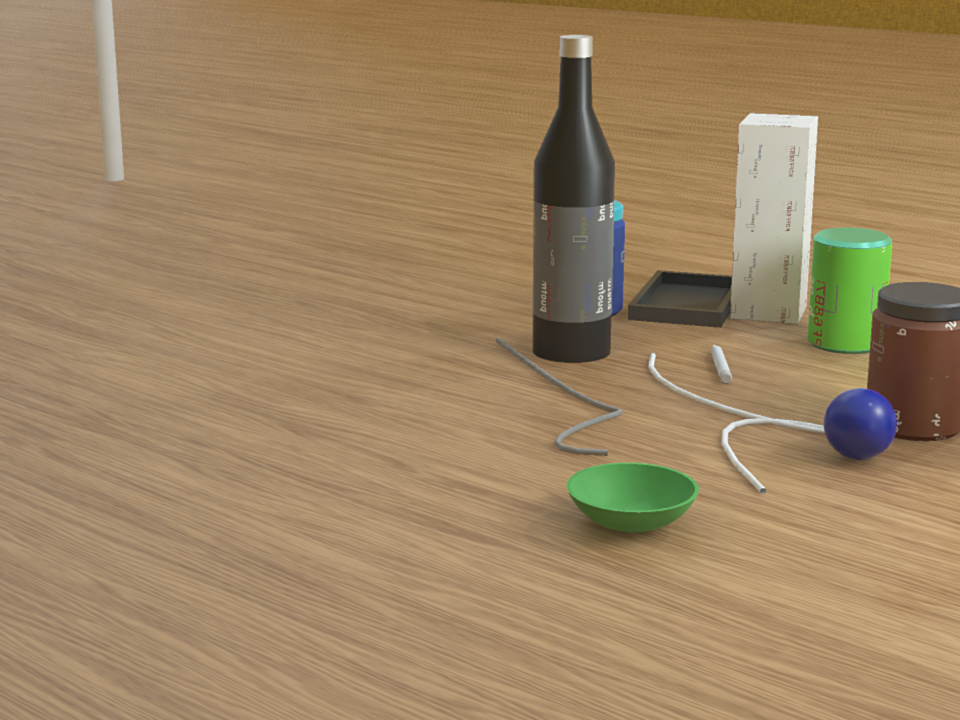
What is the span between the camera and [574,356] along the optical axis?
1.521m

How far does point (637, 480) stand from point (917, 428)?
26.8 centimetres

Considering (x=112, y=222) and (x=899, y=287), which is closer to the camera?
(x=899, y=287)

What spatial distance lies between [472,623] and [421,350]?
584 mm

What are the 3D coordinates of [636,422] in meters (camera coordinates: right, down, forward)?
(0.133, 0.053, 1.364)

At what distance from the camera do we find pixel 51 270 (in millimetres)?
1867

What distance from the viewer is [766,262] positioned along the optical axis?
1637mm

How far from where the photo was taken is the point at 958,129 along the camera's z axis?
2.802m

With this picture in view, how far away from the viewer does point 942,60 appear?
3.733 m

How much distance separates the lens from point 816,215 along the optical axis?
7.023ft

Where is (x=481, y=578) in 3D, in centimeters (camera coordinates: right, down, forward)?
(0.1, 14.6, 107.1)

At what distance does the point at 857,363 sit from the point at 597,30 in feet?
9.852

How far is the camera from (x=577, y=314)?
1509 millimetres

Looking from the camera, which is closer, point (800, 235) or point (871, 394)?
point (871, 394)

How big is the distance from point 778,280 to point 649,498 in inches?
20.48

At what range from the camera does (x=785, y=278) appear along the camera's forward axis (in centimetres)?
163.5

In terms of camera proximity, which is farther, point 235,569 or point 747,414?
point 747,414
